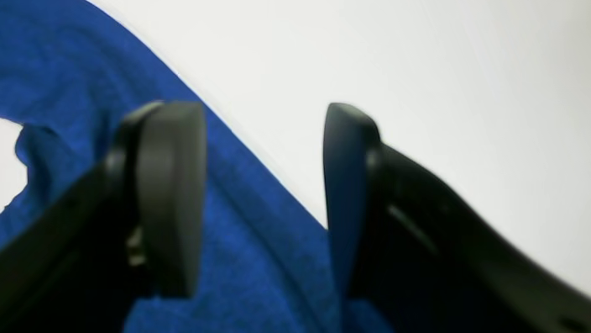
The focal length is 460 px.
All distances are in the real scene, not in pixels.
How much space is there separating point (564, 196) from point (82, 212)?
0.185 meters

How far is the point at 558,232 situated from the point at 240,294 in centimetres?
14.3

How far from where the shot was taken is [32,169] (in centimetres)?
31.4

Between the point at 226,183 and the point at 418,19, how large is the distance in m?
0.136

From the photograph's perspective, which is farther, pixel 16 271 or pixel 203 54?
pixel 203 54

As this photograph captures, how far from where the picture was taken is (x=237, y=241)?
0.237m

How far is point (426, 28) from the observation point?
24.4 cm

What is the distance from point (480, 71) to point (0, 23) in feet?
1.311

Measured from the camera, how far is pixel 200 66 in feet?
0.971

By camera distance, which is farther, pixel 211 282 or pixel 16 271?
pixel 211 282

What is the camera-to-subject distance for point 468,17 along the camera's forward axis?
237mm

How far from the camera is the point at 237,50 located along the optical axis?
289mm

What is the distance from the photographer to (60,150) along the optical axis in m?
0.312

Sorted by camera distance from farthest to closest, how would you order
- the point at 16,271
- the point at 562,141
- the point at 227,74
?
the point at 227,74
the point at 562,141
the point at 16,271

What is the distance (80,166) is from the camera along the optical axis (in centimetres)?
30.0

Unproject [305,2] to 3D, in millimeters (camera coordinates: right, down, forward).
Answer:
(6, -101, 282)

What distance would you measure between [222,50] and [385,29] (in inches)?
4.14

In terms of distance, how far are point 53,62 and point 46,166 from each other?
9.0cm

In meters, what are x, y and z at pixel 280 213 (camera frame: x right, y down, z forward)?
(-0.008, 0.024, 0.234)

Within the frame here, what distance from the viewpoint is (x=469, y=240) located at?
0.240 feet

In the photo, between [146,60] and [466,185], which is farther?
[146,60]

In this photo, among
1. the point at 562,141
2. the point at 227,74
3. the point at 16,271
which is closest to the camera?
the point at 16,271

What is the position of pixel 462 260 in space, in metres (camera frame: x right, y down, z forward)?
(0.025, 0.014, 0.069)
